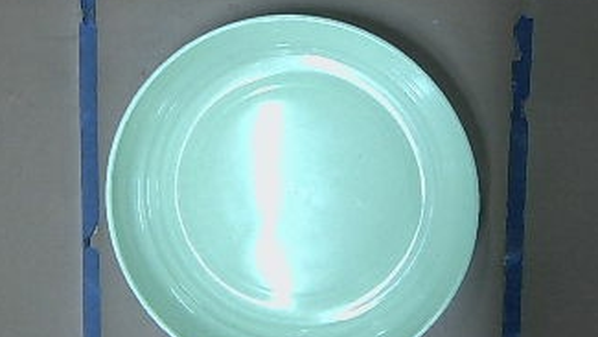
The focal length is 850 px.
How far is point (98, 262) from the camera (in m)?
0.495
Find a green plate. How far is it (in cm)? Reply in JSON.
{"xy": [295, 192], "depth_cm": 48.1}
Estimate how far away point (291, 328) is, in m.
0.488
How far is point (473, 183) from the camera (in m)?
0.470
